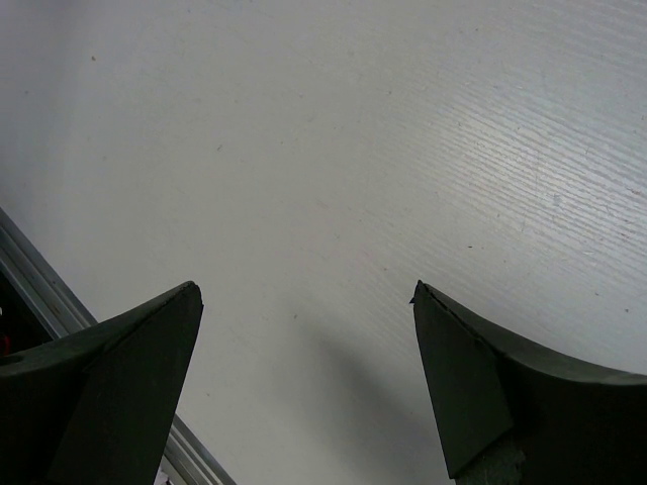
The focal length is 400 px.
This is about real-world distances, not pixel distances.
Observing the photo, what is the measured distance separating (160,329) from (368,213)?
16.4 cm

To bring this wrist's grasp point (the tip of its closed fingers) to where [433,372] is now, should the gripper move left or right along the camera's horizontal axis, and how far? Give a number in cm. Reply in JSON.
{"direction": "right", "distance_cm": 4.1}

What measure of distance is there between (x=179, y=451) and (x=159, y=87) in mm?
307

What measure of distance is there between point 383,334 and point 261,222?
0.12 metres

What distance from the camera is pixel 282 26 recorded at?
286mm

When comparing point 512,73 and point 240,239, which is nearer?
point 512,73

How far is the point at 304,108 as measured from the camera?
275 millimetres

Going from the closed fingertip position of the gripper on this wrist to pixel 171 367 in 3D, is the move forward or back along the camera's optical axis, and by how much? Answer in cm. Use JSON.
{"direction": "back", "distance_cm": 3.0}

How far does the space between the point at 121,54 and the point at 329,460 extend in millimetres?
391

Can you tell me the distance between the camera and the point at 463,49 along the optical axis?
22.7 cm

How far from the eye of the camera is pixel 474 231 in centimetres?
22.1

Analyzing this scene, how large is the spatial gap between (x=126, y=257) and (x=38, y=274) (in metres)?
0.15

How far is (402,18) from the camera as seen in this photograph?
24.4 cm

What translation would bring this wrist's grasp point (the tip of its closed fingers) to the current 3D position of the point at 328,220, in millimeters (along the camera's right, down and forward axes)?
(9, -35, 114)

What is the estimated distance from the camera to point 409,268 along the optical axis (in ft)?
0.78

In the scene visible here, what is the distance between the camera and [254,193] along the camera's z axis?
0.957 feet

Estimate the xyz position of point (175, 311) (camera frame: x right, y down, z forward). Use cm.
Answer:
(-4.6, 2.0, 12.3)

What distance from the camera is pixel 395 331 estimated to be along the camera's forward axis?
24.0 centimetres

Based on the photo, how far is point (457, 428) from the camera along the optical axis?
0.336 ft

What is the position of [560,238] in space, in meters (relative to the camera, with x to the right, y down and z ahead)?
(0.122, -0.005, 0.202)

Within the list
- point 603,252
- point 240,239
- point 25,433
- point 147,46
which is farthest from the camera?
point 147,46

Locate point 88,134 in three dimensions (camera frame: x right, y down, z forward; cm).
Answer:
(-23.3, -11.3, 38.7)

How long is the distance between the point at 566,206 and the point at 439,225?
0.07 m

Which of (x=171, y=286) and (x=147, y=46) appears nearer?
(x=171, y=286)

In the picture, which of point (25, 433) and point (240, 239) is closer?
point (25, 433)

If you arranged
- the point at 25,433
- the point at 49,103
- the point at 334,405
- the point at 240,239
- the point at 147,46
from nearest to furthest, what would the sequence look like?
the point at 25,433
the point at 334,405
the point at 240,239
the point at 147,46
the point at 49,103

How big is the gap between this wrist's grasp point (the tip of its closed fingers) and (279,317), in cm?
13.5
